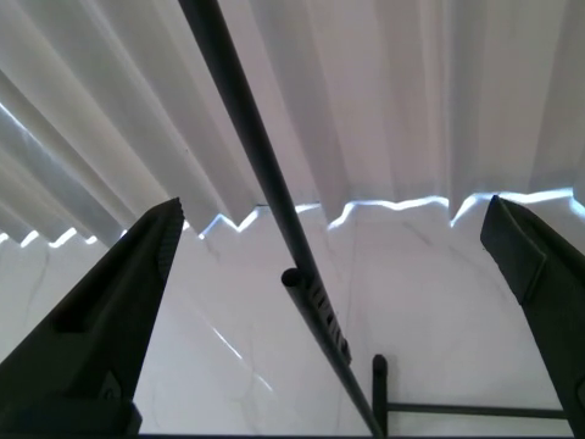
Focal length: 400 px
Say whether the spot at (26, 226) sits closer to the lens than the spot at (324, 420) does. no
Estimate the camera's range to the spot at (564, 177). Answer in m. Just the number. 1.21
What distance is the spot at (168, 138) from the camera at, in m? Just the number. 1.28
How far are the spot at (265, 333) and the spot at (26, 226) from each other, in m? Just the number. 1.29
